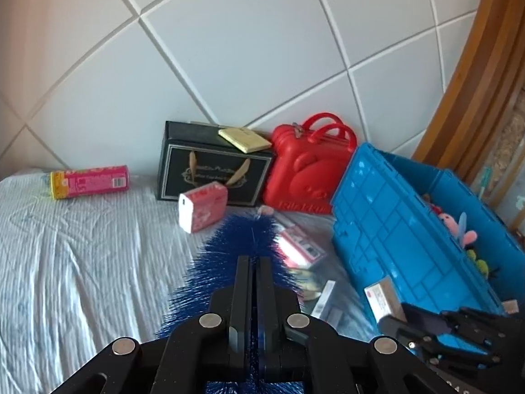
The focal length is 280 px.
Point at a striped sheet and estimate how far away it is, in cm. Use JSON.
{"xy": [56, 266], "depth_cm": 45.2}
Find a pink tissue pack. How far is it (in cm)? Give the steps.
Location: (201, 206)
Edge pixels: (178, 216), (227, 199)
Size in the image = √((227 - 178)² + (216 - 199)²) = 52 px
Actual size ≈ 13.0 cm
Distance from the camera = focal length · actual size / size in the image = 280 · 13.0 / 52 = 70.0 cm
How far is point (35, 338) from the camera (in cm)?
32.1
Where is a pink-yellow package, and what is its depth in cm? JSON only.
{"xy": [89, 181], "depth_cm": 61.0}
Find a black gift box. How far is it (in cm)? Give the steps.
Location: (209, 167)
Edge pixels: (160, 159), (269, 171)
Size in the image = √((269 - 160)² + (171 - 159)²) = 110 px
Actual size ≈ 28.5 cm
Distance from the camera = focal length · actual size / size in the image = 280 · 28.5 / 110 = 72.5 cm
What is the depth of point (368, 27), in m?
0.69
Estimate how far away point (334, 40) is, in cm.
69.7
